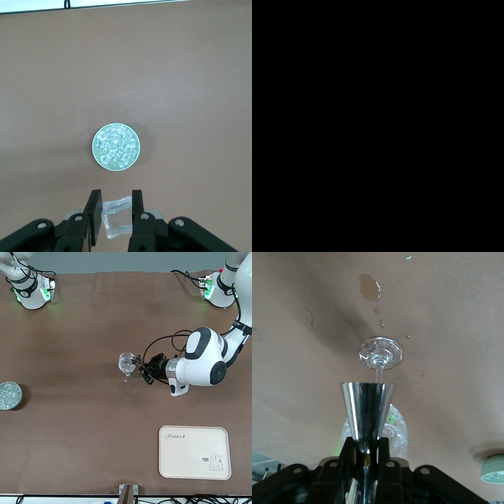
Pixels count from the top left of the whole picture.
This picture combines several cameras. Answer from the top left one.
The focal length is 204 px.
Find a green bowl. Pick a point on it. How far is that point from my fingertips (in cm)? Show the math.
Where the fingertips would meet: pixel (116, 200), depth ≈ 16.4 cm
Green bowl: pixel (116, 146), depth ≈ 59.4 cm
Forward = object depth - fingertip depth = 59.4 - 16.4 = 43.0 cm
Right of the fingertips ≈ -2.9 cm
Down from the fingertips ≈ -0.2 cm
Straight-line distance = √(forward² + right² + down²) = √(43.0² + (-2.9)² + (-0.2)²) = 43.1 cm
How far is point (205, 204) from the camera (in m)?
0.637
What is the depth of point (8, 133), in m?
0.610
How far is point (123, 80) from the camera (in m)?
0.612
